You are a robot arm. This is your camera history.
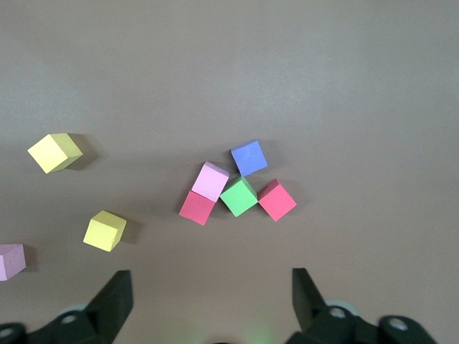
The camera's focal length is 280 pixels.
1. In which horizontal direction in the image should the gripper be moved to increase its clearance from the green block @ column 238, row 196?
left
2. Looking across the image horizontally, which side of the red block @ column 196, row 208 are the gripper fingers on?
right
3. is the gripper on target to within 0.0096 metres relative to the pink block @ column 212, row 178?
no
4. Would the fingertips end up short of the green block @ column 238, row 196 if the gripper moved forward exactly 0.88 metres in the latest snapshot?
no
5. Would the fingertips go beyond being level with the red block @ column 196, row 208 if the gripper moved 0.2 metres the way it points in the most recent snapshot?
no
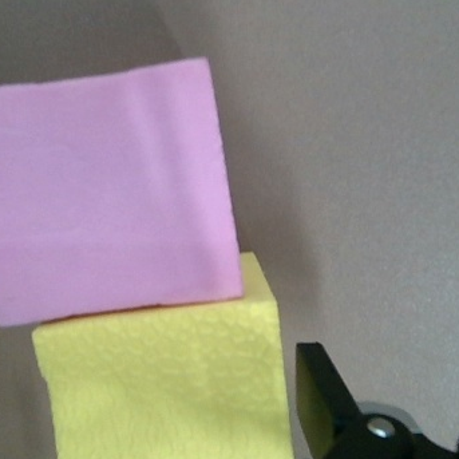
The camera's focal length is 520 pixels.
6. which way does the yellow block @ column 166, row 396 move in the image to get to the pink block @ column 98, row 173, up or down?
up
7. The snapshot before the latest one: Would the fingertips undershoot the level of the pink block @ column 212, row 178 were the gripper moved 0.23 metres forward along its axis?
yes
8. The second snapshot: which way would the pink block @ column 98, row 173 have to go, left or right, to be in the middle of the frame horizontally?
right
